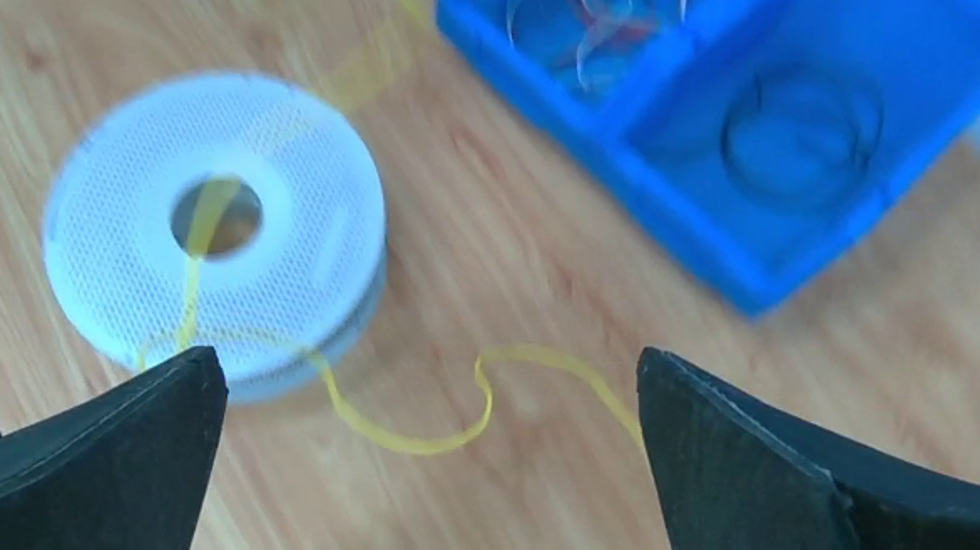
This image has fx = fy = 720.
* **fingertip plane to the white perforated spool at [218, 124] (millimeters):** 280
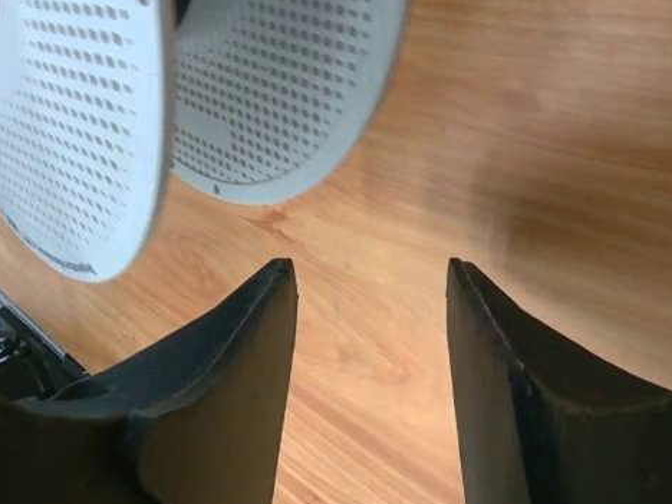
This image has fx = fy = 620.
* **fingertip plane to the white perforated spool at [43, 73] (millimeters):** 30
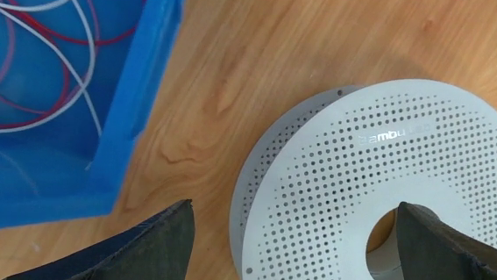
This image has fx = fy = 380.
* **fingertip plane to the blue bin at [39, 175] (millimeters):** 23
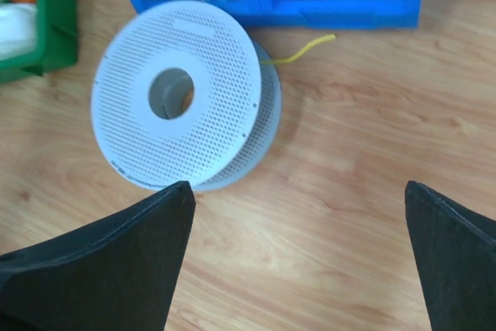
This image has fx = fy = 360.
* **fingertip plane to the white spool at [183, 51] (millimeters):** 232
